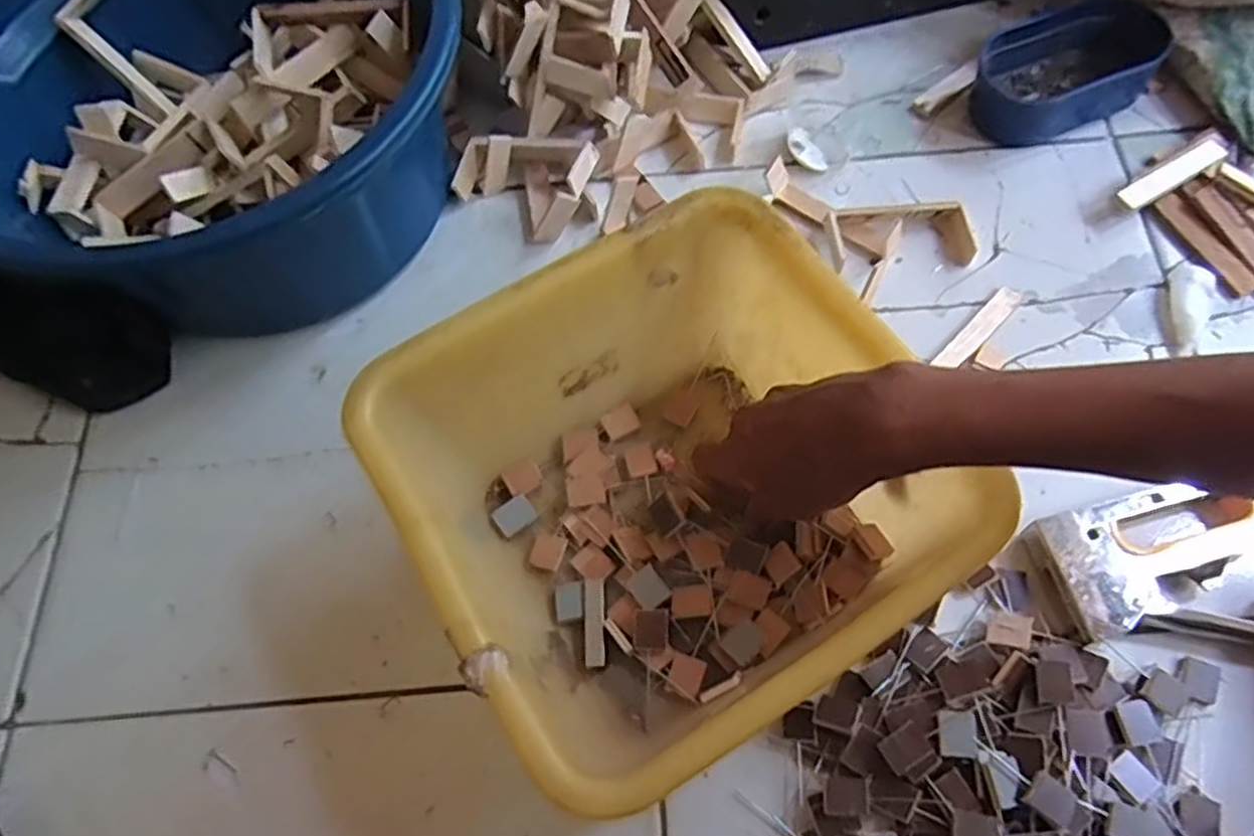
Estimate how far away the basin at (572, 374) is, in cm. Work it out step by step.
Edges: (451, 647), (901, 339)
True size ≈ 31.4 cm
Apparent size = √((901 − 451)² + (647 − 339)²) = 545 px
Focal length ≈ 750 px
Depth = focal length × true size ÷ apparent size = 750 × 31.4 ÷ 545 = 43.2 cm
